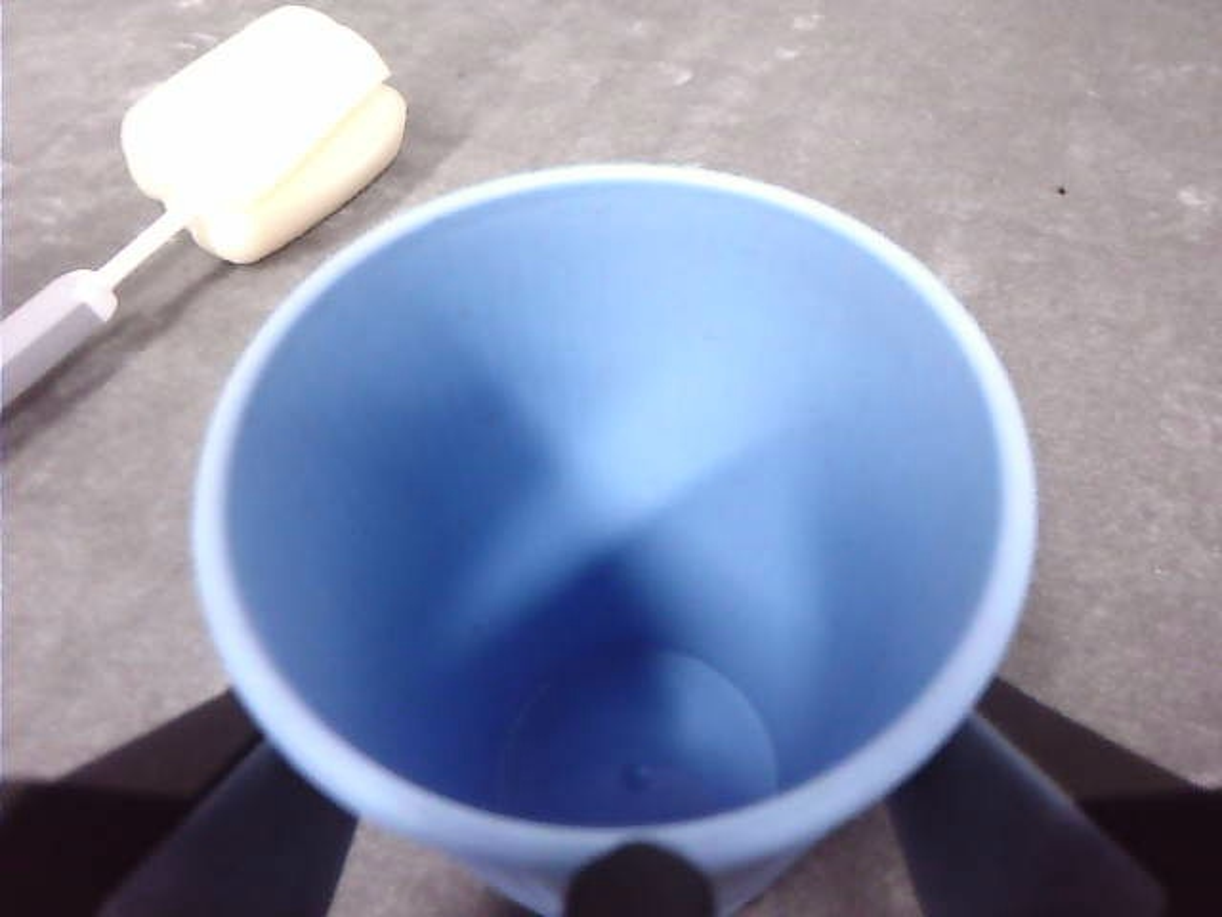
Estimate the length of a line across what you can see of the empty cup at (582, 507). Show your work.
Real size ≈ 7.9 cm
Opposite edges: (257, 338), (971, 710)
Apparent size = √((971 - 257)² + (710 - 338)²) = 805 px
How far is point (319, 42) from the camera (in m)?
0.27
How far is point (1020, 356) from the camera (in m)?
0.23
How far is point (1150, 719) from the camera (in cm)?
16.8
